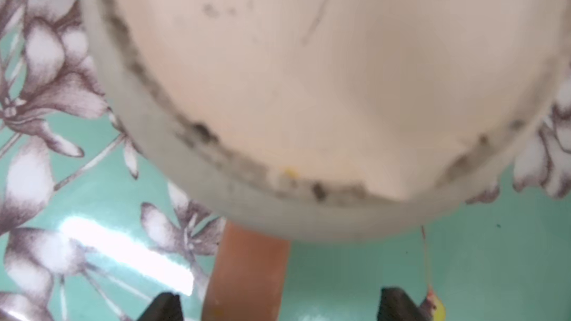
**Question:** How far must I translate sideways so my jaws align with the orange handle in cm? Return JSON. Count right as positive.
**Answer:** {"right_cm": -0.9}

**Question:** Distance of the orange handle from the lens in cm? Return JSON.
**Answer:** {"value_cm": 8.0}

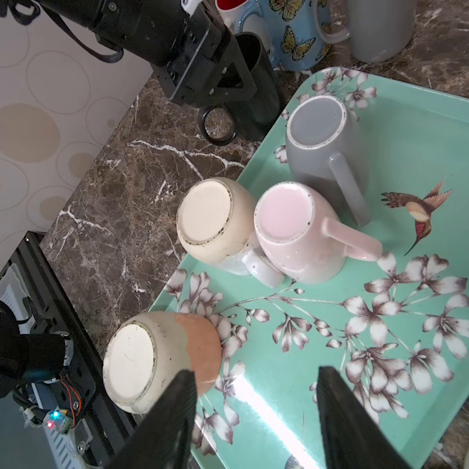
**Question:** How far must I translate sideways so my jaws align with the cream mug @ (216,209) in cm? Return JSON. Use signs: + is right.
**Answer:** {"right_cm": -4.0}

**Question:** Distance of the cream mug @ (216,209) from the lens in cm? Return JSON.
**Answer:** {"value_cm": 25.7}

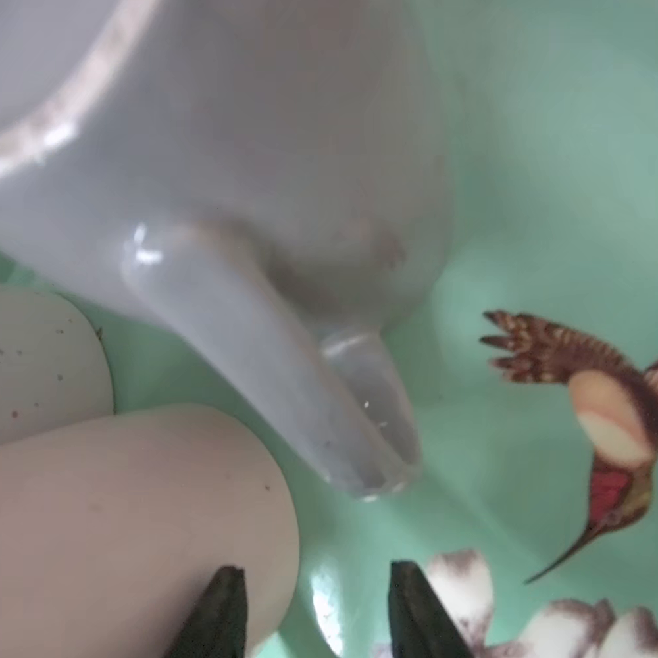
**Question:** How far must I translate sideways so my jaws align with the white mug @ (166,116) in cm? Return JSON. Count right as positive.
**Answer:** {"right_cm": -1.4}

**Question:** Distance of the white mug @ (166,116) from the lens in cm? Return JSON.
**Answer:** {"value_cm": 4.0}

